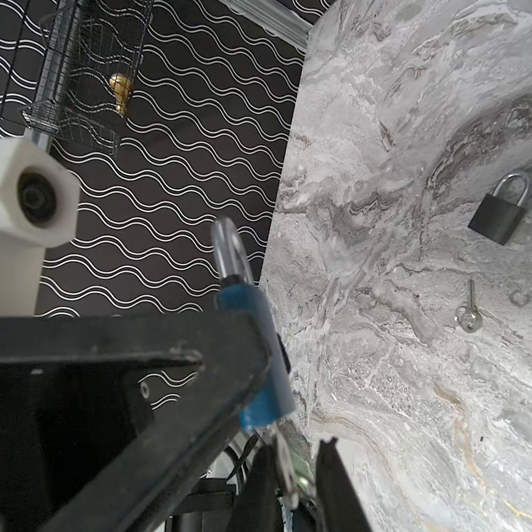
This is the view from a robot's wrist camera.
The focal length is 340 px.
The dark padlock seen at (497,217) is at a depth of 256 millimeters.
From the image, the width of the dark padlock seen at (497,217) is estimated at 30 millimeters.
